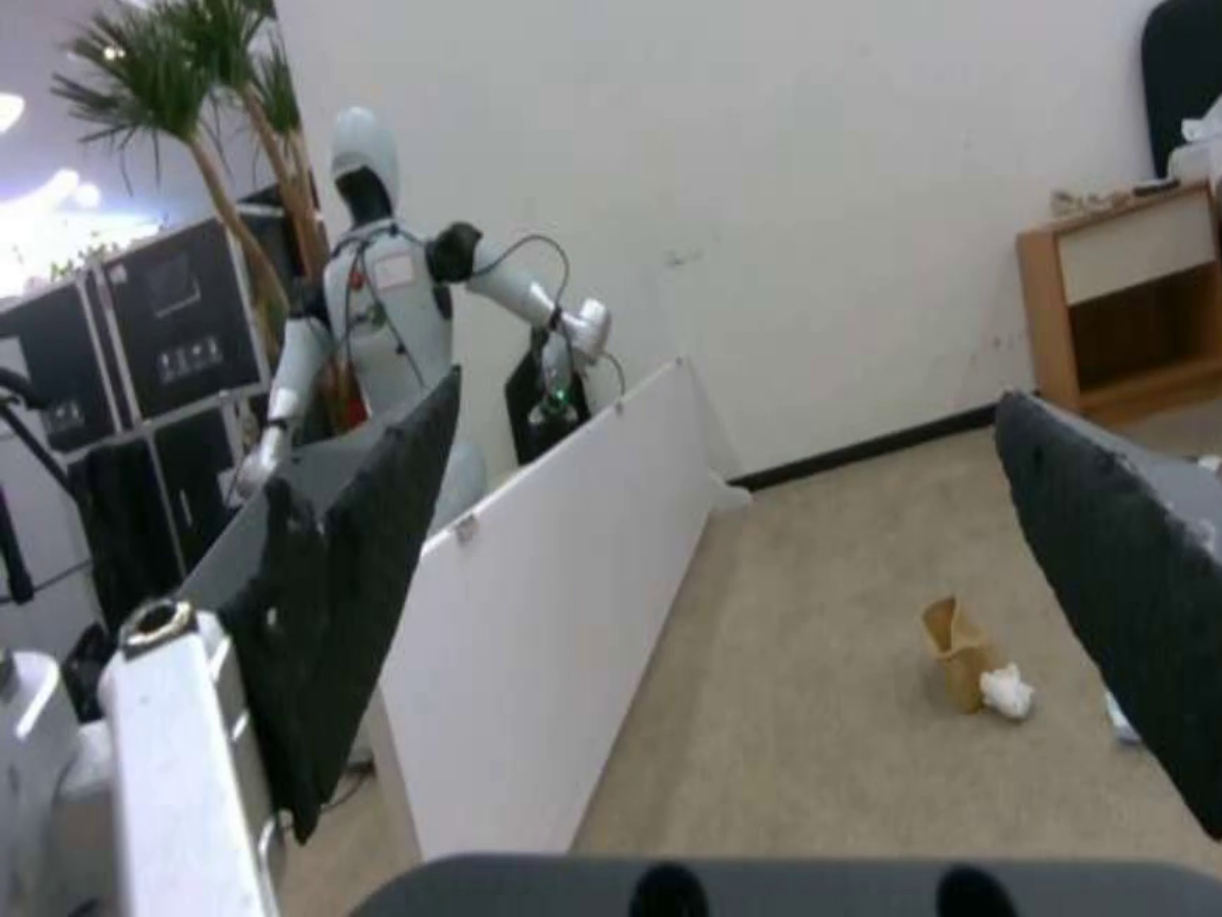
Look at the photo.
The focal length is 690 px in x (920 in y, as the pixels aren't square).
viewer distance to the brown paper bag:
99.6 centimetres.
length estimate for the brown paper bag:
15.9 centimetres.
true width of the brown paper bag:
8.1 centimetres.
